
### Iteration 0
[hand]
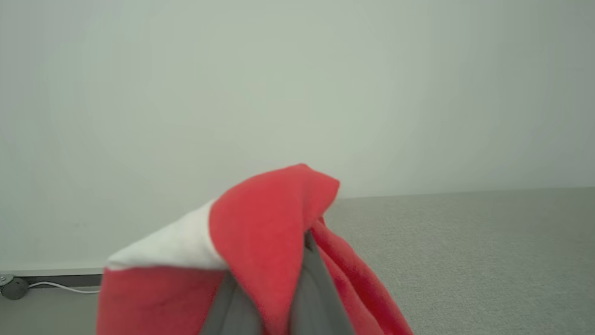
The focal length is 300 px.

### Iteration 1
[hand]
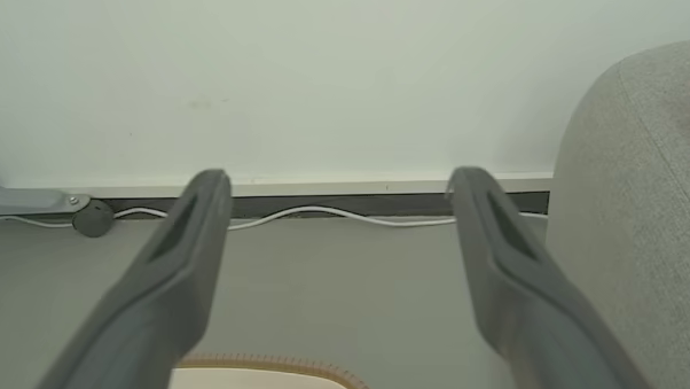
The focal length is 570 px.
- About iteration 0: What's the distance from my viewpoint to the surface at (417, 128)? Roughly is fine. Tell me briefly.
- Close to 66 centimeters.
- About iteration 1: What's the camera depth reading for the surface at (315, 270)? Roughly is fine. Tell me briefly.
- 71 centimeters or so.
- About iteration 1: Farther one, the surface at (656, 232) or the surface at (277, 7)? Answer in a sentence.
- The surface at (277, 7) is the farther one.
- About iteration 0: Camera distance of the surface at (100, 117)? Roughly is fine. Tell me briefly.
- Roughly 58 centimeters from the viewpoint.
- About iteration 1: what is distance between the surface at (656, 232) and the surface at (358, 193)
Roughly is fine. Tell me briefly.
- Approximately 45 centimeters.
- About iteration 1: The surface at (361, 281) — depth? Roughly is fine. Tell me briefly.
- About 69 centimeters from the camera.
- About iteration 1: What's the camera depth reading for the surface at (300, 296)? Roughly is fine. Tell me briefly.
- Roughly 68 centimeters.
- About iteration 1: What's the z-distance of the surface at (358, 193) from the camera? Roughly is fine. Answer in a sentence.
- It's roughly 76 centimeters from the lens.
